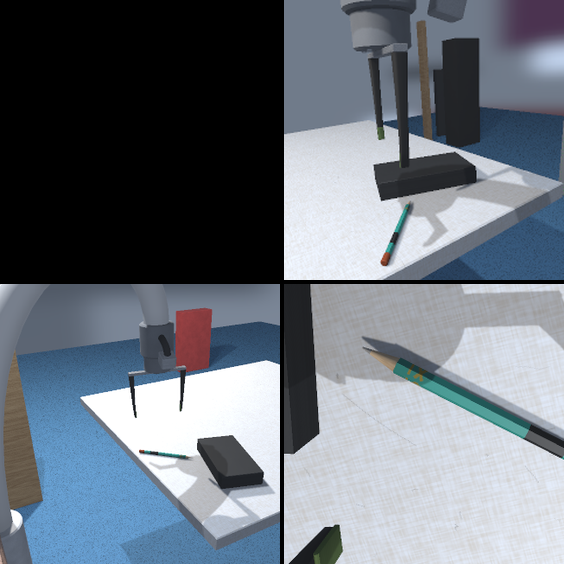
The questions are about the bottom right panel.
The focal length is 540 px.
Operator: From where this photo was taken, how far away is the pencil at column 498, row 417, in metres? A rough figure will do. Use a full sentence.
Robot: The pencil at column 498, row 417 appears at a camera distance of 0.25m.
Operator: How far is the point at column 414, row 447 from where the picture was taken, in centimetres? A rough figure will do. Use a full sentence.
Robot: The estimated depth of the point at column 414, row 447 from the camera is 27cm.
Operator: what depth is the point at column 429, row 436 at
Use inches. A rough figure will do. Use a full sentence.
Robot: The camera is separated from the point at column 429, row 436 by 11in.
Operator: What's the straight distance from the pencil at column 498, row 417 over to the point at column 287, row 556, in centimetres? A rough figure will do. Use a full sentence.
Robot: A string stretched from the pencil at column 498, row 417 to the point at column 287, row 556 would measure 14cm.
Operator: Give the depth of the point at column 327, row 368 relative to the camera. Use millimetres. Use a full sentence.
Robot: Looking through the camera, the point at column 327, row 368 is about 270mm away.
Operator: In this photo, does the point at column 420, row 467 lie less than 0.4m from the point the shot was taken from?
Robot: Yes
